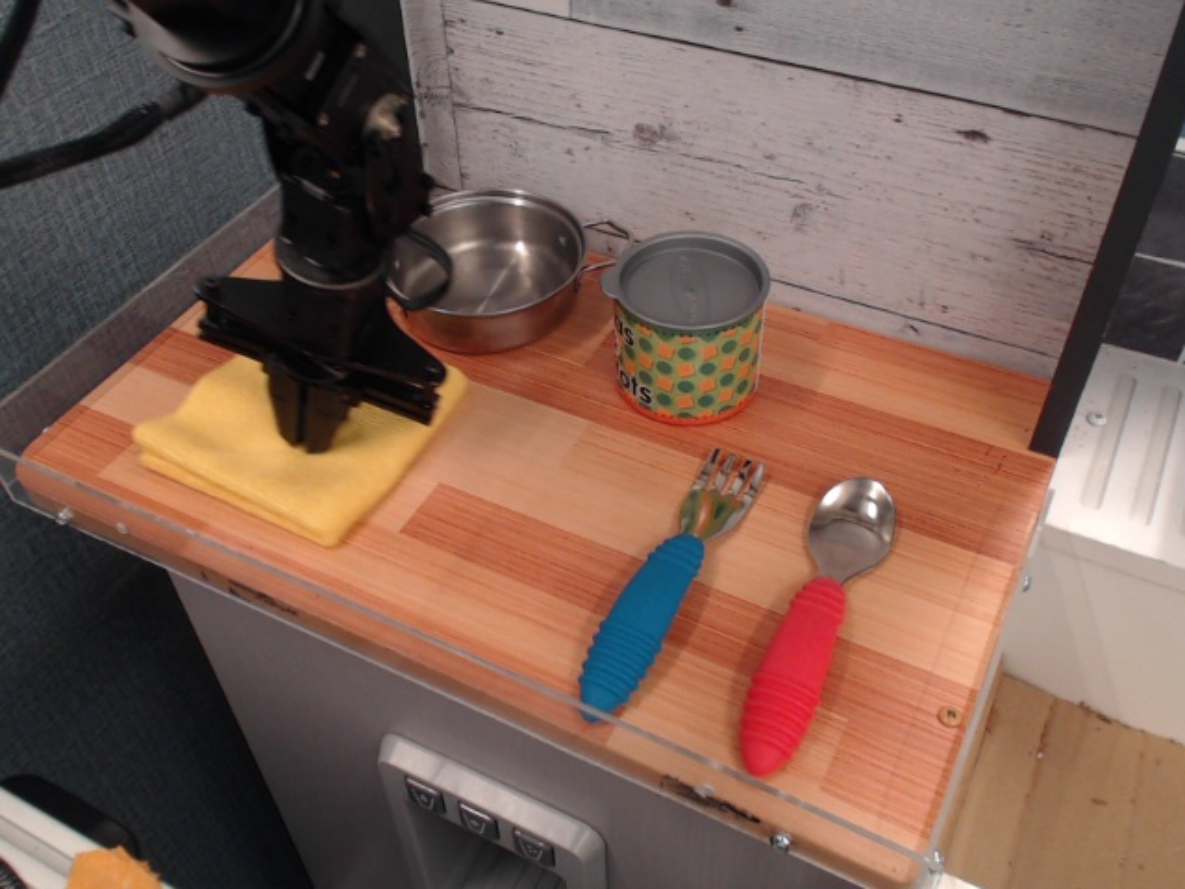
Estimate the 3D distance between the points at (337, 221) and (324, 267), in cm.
2.5
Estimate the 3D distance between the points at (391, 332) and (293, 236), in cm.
6.4
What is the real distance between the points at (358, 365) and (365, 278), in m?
0.04
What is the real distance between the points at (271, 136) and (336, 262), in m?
0.05
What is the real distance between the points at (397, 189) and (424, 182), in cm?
1.9
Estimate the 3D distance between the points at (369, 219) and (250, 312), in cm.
8.7
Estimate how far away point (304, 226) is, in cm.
39.6
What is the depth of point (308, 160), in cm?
38.8
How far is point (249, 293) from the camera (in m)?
0.45
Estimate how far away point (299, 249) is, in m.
0.41
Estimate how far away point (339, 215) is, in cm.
38.3
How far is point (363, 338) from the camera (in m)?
0.45
